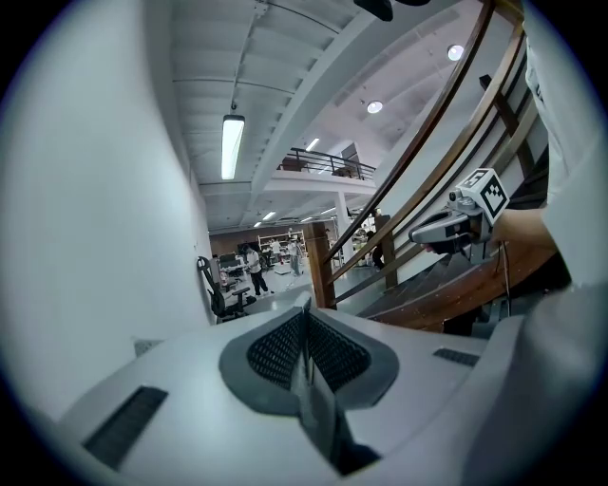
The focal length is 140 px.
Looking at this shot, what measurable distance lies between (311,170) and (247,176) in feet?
6.712

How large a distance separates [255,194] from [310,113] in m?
2.346

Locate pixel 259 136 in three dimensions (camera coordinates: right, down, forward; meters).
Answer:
(-0.562, -1.364, 1.593)

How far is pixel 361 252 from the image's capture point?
933 mm

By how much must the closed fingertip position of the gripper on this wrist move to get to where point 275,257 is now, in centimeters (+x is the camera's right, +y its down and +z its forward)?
(-103.1, 62.2, 526.6)

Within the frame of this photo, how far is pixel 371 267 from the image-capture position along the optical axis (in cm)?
387.4

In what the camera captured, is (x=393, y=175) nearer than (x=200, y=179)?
Yes

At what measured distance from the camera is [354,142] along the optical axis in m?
5.260

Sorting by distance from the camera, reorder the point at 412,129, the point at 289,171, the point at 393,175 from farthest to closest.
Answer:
the point at 289,171 → the point at 412,129 → the point at 393,175

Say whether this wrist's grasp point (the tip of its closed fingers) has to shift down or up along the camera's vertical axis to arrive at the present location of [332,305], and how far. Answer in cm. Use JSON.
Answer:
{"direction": "down", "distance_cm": 59.6}

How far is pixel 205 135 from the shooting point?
50.26 inches

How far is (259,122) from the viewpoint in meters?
1.356

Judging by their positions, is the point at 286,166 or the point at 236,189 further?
the point at 286,166

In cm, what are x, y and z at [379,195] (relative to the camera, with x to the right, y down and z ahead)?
(44.5, -26.2, 75.3)

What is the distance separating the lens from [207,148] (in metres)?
1.517

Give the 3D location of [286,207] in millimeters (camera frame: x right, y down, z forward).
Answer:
(-564, -1131, 4844)

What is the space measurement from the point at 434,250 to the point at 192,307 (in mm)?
1635

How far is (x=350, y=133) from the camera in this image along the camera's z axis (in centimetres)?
469.5

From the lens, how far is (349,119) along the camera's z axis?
3.939 metres

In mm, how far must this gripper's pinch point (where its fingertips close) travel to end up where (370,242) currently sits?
860

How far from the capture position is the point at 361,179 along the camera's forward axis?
486.2cm

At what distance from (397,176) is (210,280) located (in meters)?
2.123

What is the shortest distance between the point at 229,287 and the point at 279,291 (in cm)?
153.3

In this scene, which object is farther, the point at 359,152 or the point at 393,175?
the point at 359,152

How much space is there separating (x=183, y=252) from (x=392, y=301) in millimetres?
2084

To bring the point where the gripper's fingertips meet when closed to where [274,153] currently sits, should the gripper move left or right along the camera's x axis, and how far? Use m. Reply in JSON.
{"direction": "left", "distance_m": 0.397}

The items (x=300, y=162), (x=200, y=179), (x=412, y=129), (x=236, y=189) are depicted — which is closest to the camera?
(x=412, y=129)
